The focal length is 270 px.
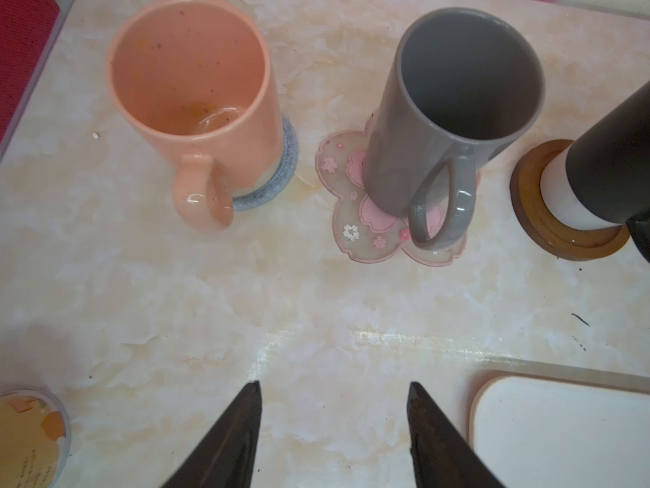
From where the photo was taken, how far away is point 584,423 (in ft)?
0.678

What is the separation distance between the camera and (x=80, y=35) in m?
0.274

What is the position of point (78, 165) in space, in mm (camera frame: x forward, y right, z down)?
(244, -215, -64)

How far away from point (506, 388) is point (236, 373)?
0.692 feet

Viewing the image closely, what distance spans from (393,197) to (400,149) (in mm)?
52

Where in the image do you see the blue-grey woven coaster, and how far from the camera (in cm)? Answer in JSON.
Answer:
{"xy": [282, 177], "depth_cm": 24.1}

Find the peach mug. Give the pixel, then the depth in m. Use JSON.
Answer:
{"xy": [189, 97], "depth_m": 0.214}

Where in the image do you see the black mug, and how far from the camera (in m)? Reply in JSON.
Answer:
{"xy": [645, 139], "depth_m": 0.157}

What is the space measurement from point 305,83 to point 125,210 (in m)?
0.196

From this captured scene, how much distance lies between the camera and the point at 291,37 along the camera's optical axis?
0.925 feet

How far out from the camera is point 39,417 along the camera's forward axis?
18.7cm

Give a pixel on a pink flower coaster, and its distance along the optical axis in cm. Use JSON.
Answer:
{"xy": [345, 219], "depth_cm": 23.9}

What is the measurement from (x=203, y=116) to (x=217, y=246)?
10.5 centimetres

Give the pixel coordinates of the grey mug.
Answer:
[447,123]

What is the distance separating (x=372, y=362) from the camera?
0.705 feet

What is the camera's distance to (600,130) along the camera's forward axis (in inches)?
7.36

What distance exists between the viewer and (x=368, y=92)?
270mm

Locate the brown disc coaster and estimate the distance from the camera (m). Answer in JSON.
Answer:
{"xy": [540, 219], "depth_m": 0.235}

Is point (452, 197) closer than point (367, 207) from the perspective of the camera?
Yes

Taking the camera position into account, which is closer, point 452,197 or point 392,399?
point 452,197

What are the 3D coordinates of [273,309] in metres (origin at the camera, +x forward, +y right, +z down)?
(0.222, -0.041, 0.049)

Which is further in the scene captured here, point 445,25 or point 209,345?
point 209,345

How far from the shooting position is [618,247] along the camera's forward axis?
23.0 centimetres
